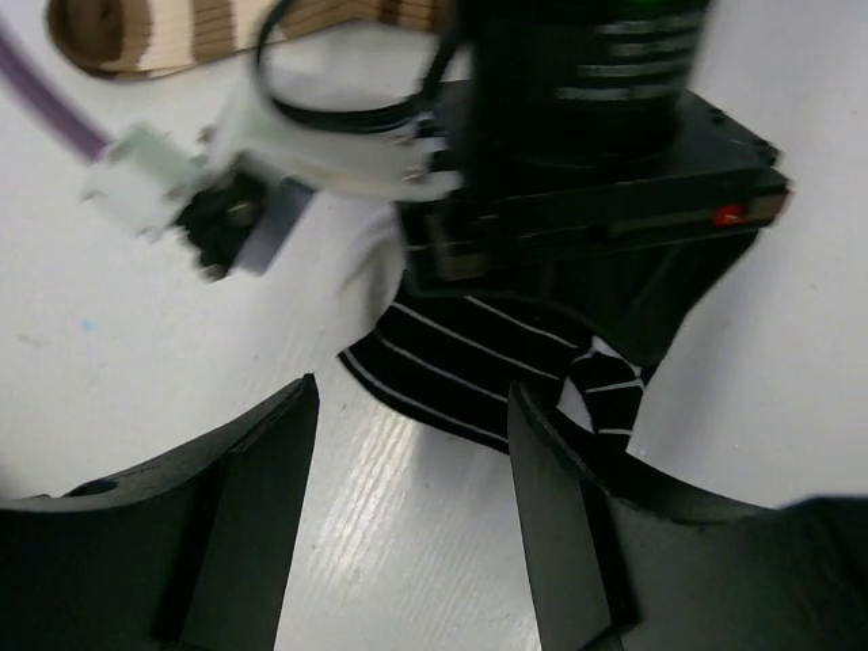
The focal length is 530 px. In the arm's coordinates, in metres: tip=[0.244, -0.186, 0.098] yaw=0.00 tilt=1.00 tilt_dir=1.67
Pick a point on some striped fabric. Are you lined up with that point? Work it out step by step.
Striped fabric: at (125, 40)
Where the gripper would land if lowered straight down: (448, 391)
Error right in the picture ≈ -0.164 m
Error up in the picture ≈ 0.175 m
Picture right, in the arm's axes = (cos(yaw), sin(yaw)) = (cos(0.00), sin(0.00)) = (1.000, 0.000)
Picture up, in the arm's axes = (-sin(yaw), cos(yaw)) = (0.000, 1.000)
Move = error right × picture right + error up × picture up = -0.164 × (1.000, 0.000) + 0.175 × (0.000, 1.000) = (-0.164, 0.175) m
New position = tip + move = (0.244, -0.186) + (-0.164, 0.175) = (0.080, -0.011) m
Length of the move = √((-0.164)² + 0.175²) = 0.240 m
Lined up (within 0.02 m)? 0.240 ≥ 0.02, so no
